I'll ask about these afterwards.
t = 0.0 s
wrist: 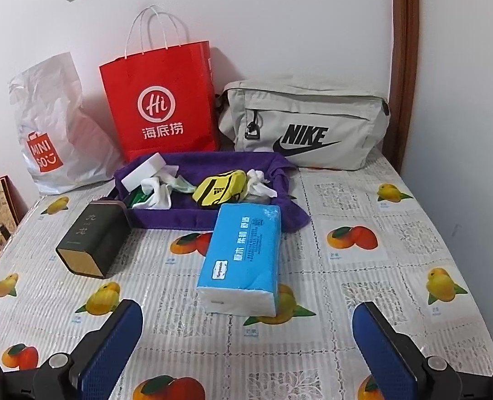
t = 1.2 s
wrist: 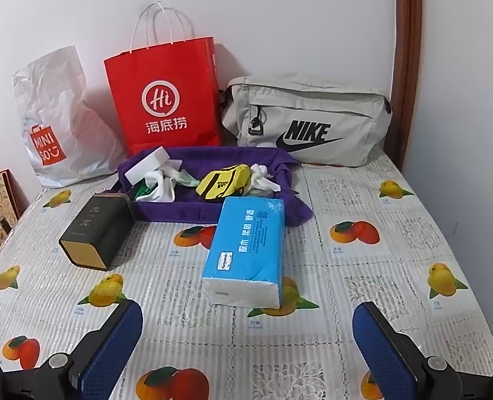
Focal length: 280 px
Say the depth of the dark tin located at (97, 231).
37.4 centimetres.
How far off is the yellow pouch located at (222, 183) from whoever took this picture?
50.4 centimetres.
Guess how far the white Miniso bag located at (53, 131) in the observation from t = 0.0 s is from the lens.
48.9 centimetres.
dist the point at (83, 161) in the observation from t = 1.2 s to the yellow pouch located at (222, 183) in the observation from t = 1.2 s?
34.5 centimetres.
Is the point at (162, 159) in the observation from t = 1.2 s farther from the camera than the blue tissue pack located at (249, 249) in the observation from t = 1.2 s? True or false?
True.
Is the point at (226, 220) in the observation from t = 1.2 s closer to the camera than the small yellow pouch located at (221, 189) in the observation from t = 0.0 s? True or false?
True.
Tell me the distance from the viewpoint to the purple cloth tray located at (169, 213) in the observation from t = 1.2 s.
46.4 centimetres.
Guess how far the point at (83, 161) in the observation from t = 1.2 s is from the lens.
56.9 centimetres.
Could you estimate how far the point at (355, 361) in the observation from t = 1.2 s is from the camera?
25.8 centimetres.
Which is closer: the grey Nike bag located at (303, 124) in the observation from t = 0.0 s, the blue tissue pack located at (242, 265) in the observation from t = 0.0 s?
The blue tissue pack.
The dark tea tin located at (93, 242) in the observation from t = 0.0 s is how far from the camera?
36.9 centimetres.
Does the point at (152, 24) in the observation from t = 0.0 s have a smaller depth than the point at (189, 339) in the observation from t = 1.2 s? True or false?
False.
